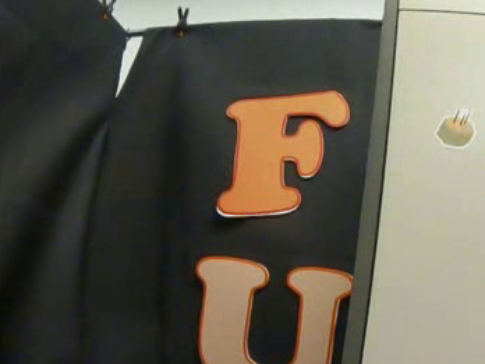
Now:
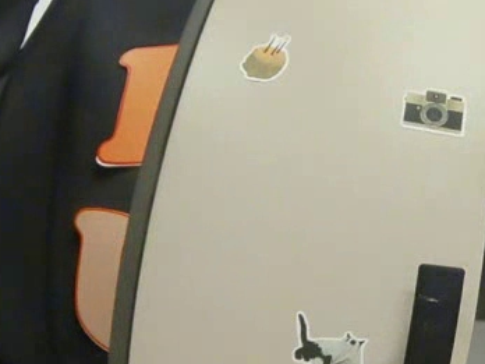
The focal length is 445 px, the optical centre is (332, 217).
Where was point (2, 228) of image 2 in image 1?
[115, 274]
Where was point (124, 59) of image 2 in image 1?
[231, 111]
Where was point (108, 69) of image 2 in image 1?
[213, 120]
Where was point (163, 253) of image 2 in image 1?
[388, 294]
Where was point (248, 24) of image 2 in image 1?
[431, 95]
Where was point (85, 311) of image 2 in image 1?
[211, 355]
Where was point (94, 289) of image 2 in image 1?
[220, 334]
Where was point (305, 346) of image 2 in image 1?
out of view
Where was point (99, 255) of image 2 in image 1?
[226, 302]
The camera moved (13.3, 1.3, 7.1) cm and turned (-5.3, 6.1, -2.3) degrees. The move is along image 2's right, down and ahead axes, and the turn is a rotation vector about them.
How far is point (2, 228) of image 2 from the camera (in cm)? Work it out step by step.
In image 1: (115, 274)
Lens distortion: too large to triangulate
Depth by eye ≈ 74.2 cm
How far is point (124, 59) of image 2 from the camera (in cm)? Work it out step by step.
In image 1: (231, 111)
Lens distortion: too large to triangulate
Depth by eye ≈ 82.4 cm
